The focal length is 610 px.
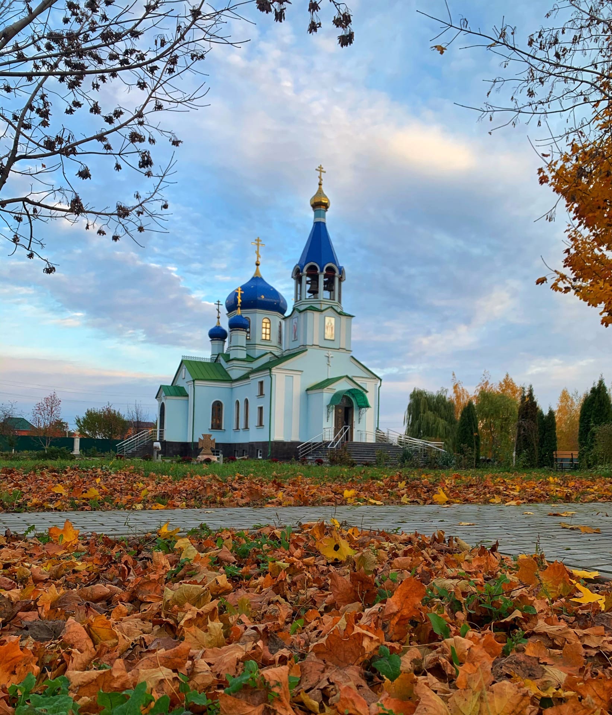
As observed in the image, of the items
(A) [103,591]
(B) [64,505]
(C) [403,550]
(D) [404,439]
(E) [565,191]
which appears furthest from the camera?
(D) [404,439]

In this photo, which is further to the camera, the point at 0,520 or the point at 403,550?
the point at 0,520

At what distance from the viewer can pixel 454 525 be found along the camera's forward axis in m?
5.53

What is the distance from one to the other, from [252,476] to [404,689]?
34.7 feet

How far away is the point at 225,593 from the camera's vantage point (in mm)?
2867

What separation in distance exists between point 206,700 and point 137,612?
3.65ft

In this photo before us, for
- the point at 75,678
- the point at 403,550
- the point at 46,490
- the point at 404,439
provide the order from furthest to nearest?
the point at 404,439, the point at 46,490, the point at 403,550, the point at 75,678

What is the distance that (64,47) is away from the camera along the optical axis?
5699mm

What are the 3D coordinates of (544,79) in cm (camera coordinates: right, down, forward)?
(200, -233, 510)

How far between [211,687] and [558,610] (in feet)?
5.01

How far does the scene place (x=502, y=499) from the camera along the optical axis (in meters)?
8.66

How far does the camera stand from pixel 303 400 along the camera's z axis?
118 feet

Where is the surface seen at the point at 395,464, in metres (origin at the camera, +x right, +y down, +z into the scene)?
(3.66, 4.42, 24.95)

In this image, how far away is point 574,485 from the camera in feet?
37.0

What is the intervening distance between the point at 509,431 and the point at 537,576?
119 feet

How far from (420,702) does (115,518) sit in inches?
198

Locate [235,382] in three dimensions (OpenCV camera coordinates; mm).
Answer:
(-4781, 1699, 41031)

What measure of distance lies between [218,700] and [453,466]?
2240 cm

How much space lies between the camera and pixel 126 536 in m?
4.59

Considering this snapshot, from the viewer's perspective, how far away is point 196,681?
172 centimetres

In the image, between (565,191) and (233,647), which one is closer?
(233,647)

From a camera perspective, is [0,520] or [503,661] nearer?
[503,661]

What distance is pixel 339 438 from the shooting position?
34.2m
